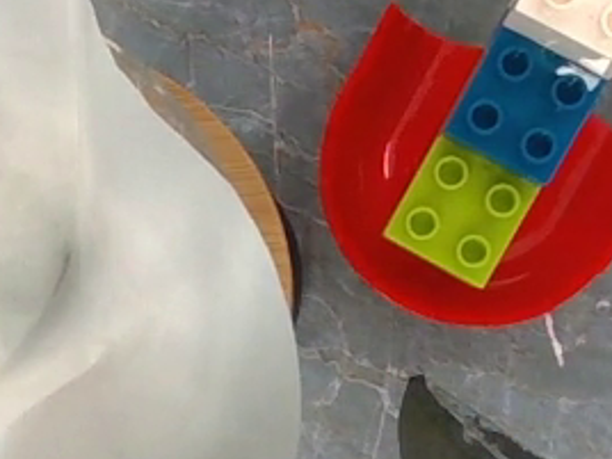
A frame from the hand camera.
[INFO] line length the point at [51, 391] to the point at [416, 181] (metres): 0.164
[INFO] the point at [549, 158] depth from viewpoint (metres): 0.270
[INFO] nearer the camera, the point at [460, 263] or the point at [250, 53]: point at [460, 263]
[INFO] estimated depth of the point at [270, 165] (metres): 0.334
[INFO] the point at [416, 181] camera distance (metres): 0.284
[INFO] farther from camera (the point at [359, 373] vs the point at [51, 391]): point at [359, 373]
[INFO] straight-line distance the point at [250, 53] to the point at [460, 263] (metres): 0.107
